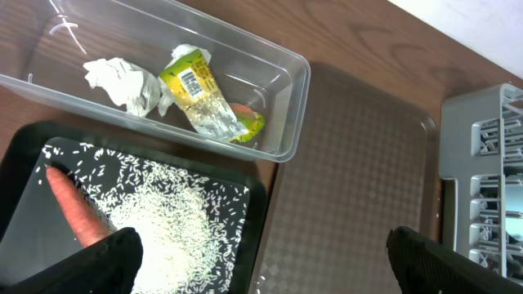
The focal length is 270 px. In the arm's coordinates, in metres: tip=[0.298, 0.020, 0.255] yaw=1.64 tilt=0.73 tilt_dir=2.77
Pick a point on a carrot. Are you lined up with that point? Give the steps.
Carrot: at (90, 229)
Spot straight below the gripper: (188, 210)
Offset right in the picture ≈ -0.104 m
Offset up in the picture ≈ -0.019 m
Picture right, in the arm's axes = (cos(yaw), sin(yaw)) = (cos(1.64), sin(1.64)) = (-0.069, 0.998)
Picture up, in the arm's axes = (-sin(yaw), cos(yaw)) = (-0.998, -0.069)
Move = offset right * picture right + offset up * picture up = -0.104 * (-0.069, 0.998) + (-0.019) * (-0.998, -0.069) = (0.026, -0.102) m
Target = tip + move = (0.298, 0.020) + (0.026, -0.102) = (0.324, -0.082) m
Distance to move = sqrt(0.026^2 + (-0.102)^2) = 0.105 m
Lined up (within 0.02 m)? 0.105 >= 0.02, so no
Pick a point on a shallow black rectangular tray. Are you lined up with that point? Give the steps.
Shallow black rectangular tray: at (33, 135)
Spot straight below the gripper: (188, 210)
Offset right in the picture ≈ -0.173 m
Offset up in the picture ≈ 0.082 m
Picture right, in the arm's axes = (cos(yaw), sin(yaw)) = (cos(1.64), sin(1.64)) = (-0.069, 0.998)
Picture up, in the arm's axes = (-sin(yaw), cos(yaw)) = (-0.998, -0.069)
Move = offset right * picture right + offset up * picture up = -0.173 * (-0.069, 0.998) + 0.082 * (-0.998, -0.069) = (-0.070, -0.178) m
Target = tip + move = (0.298, 0.020) + (-0.070, -0.178) = (0.228, -0.158) m
Distance to move = sqrt((-0.070)^2 + (-0.178)^2) = 0.191 m
Lined up (within 0.02 m)? 0.191 >= 0.02, so no
